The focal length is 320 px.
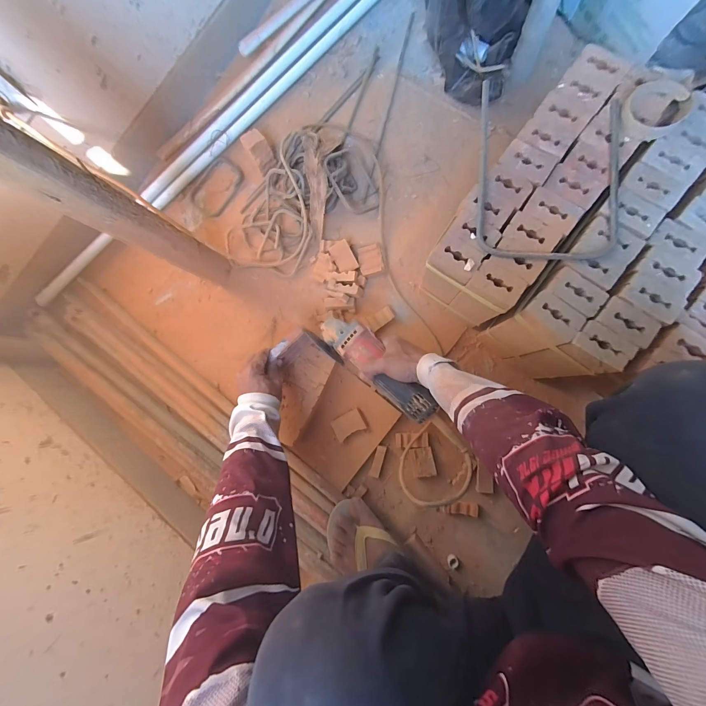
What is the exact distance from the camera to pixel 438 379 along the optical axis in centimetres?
44.2

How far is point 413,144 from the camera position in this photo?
66.6cm

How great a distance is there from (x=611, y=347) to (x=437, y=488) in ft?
1.269

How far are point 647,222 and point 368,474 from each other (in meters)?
0.572

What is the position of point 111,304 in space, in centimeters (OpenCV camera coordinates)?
(-55.5, -11.1, 72.6)

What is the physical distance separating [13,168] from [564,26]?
92.9cm

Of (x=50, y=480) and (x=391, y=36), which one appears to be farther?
(x=391, y=36)

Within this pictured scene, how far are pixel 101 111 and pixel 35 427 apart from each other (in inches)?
23.55

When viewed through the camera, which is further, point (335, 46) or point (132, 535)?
point (335, 46)

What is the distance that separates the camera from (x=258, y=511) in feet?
1.289

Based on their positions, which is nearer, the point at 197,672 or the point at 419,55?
the point at 197,672

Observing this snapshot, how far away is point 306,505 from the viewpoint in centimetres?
60.4

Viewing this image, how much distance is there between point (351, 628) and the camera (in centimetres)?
21.0

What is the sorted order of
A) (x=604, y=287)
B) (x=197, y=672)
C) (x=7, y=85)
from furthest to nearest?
1. (x=7, y=85)
2. (x=604, y=287)
3. (x=197, y=672)

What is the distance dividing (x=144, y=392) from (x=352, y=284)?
48.5 centimetres

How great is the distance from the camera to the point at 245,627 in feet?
0.920

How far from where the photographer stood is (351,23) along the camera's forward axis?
27.51 inches

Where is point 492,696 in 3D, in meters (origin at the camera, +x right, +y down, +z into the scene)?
(0.097, 0.240, 0.221)

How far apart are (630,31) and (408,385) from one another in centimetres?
70.8

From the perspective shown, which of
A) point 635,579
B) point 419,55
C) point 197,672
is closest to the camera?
point 635,579

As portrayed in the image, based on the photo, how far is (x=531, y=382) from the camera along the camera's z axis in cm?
61.5

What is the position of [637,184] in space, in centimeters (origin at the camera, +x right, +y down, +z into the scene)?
(34.8, -20.6, 38.7)

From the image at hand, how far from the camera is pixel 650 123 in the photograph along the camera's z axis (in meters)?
0.390
